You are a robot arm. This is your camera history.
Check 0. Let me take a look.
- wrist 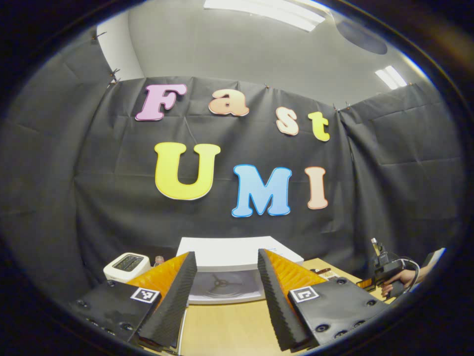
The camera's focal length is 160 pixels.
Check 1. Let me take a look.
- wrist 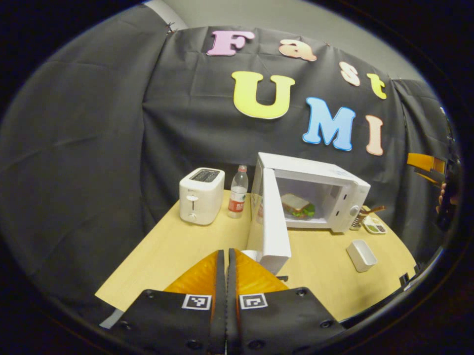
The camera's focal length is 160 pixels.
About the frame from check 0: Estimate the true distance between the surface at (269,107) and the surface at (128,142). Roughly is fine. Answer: It comes to 93 centimeters.
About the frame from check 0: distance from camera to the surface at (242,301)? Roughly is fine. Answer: Looks like 46 centimeters.
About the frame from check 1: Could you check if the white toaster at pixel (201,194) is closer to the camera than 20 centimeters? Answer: no
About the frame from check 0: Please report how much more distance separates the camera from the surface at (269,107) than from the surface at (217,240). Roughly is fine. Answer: 36 centimeters farther.
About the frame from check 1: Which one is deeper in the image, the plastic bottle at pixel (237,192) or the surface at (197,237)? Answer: The plastic bottle at pixel (237,192), by depth.
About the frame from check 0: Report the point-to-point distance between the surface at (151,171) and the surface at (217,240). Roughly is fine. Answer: Estimated: 51 centimeters.
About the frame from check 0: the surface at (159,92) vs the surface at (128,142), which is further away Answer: The surface at (159,92) sits farther back.
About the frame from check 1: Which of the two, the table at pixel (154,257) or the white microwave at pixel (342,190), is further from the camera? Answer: The white microwave lies farther out.
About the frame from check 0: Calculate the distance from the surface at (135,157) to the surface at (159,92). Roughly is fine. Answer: I get 54 centimeters.
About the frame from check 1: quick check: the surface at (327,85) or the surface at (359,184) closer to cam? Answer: The nearer one is the surface at (359,184).
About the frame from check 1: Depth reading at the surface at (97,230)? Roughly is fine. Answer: About 53 centimeters from the camera.
